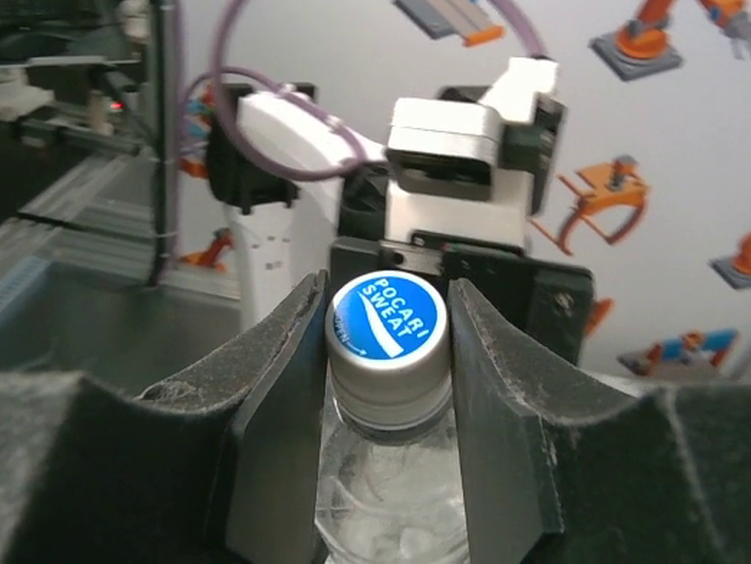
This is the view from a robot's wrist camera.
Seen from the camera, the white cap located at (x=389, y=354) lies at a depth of 12.0 centimetres.
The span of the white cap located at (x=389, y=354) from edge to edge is 2.6 centimetres.
